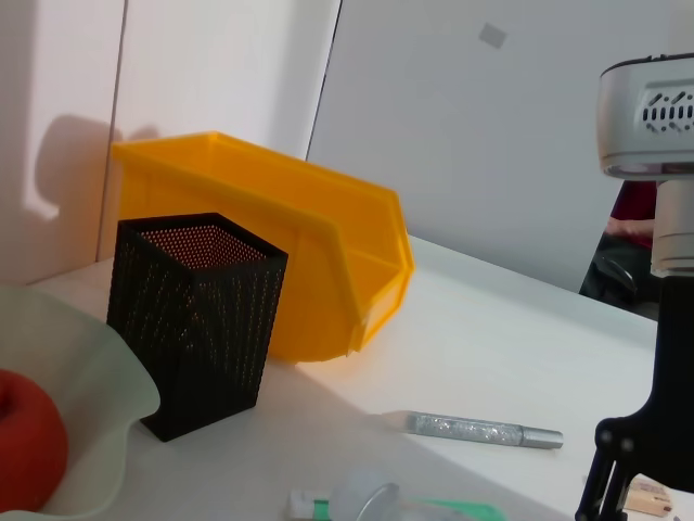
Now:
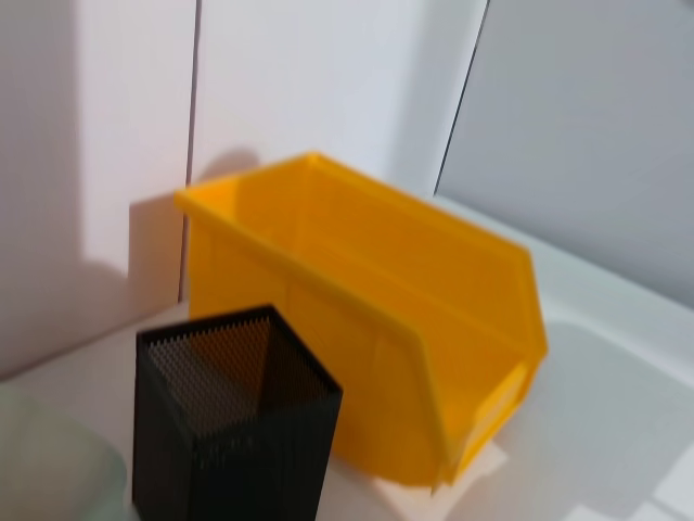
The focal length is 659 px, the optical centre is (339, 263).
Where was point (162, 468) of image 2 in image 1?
[147, 323]
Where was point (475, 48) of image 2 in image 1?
[325, 69]
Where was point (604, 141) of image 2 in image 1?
[432, 141]
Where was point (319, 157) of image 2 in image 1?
[218, 135]
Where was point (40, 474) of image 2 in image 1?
[29, 351]
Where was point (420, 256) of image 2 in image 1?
[310, 206]
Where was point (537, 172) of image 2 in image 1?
[382, 170]
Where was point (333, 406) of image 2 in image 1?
[280, 267]
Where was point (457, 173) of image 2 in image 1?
hidden
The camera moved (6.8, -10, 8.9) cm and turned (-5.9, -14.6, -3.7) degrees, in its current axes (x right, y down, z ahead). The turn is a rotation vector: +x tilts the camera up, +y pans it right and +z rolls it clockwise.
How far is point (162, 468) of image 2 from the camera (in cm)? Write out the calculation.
Match in image 1: (147, 323)
Lens distortion: small
With the camera's turn undone = (147, 323) rotated by (5.9, 14.6, 3.7) degrees = (319, 247)
Parallax in y = 247 − 468 = -221 px
Pixels from centre = 247 − 263 = -16 px
Depth = (focal length × move down − pixels from centre × move ahead) / parallax = (659 × (-10) − (-16) × 8.9) / (-221) = (-6590 − (-142.4)) / (-221) = -6447.6 / (-221) = 29.2 cm
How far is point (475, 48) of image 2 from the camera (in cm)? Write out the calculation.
Match in image 1: (325, 69)
Lens distortion: small
With the camera's turn undone = (325, 69) rotated by (5.9, 14.6, 3.7) degrees = (515, -10)
Parallax in y = -10 − 48 = -58 px
Pixels from centre = -10 − 263 = -273 px
Depth = (focal length × move down − pixels from centre × move ahead) / parallax = (659 × (-10) − (-273) × 8.9) / (-58) = (-6590 − (-2429.7)) / (-58) = -4160.3 / (-58) = 71.7 cm
